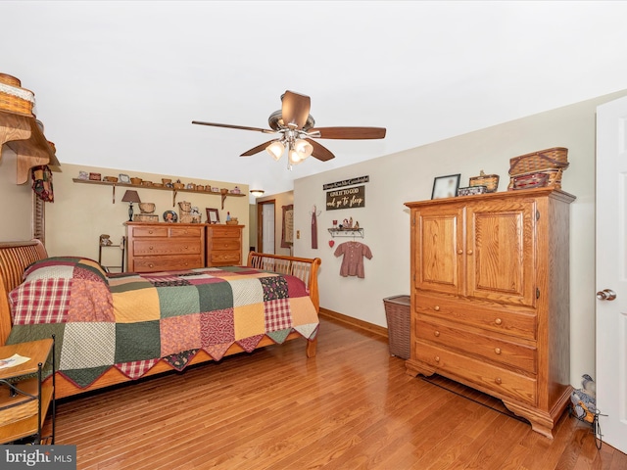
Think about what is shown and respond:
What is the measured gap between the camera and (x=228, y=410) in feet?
6.91

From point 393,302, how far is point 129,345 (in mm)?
2472

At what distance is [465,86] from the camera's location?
2291mm

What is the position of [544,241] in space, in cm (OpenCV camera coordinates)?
(154, 4, 193)

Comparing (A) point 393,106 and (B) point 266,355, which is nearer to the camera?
(A) point 393,106

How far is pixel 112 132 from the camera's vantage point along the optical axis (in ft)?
11.3

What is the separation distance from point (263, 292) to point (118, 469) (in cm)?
153

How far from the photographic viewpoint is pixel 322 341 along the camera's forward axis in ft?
11.6

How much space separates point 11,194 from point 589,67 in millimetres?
4495

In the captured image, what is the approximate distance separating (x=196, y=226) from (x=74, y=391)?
2.93m

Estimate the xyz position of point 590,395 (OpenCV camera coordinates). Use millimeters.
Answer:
(1944, 1125, 2033)

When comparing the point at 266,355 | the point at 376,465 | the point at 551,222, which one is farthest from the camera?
the point at 266,355

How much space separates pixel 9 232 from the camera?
2371 millimetres

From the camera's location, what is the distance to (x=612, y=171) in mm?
1803

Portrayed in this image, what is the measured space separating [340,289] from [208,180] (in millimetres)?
3055

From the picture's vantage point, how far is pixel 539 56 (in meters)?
1.89

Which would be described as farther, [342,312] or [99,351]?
[342,312]

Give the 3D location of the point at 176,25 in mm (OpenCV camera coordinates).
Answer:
(-793, -1213, 1679)

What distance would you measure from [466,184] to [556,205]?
941 mm

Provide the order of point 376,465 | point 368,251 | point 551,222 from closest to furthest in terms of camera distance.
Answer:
point 376,465 → point 551,222 → point 368,251

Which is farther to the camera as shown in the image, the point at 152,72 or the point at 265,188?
the point at 265,188

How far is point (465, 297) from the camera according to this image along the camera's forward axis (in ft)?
7.68

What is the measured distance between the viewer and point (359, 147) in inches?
147
